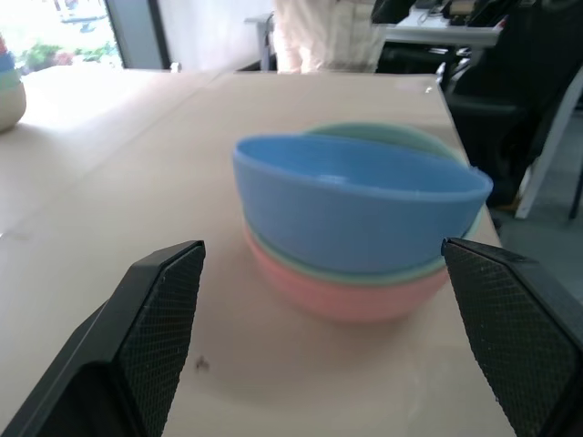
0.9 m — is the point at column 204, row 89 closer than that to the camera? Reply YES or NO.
YES
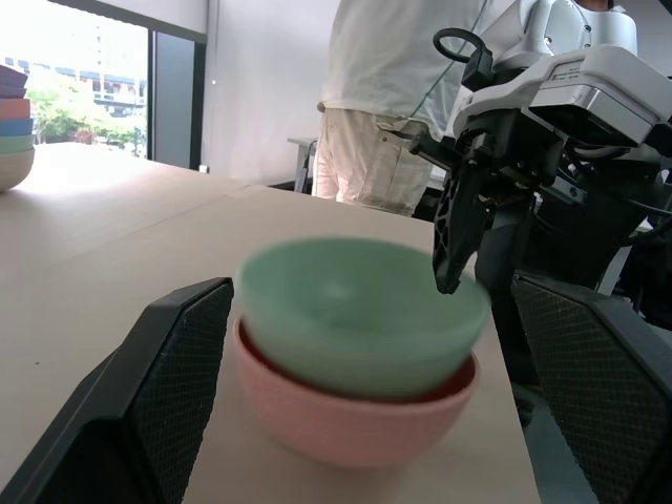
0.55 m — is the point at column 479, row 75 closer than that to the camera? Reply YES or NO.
YES
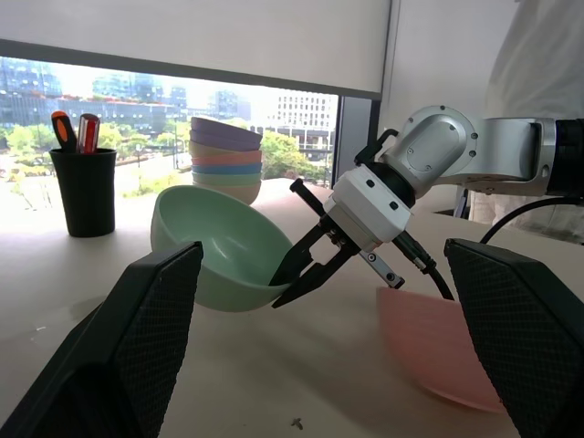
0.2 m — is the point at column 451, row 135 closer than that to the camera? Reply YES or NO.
NO
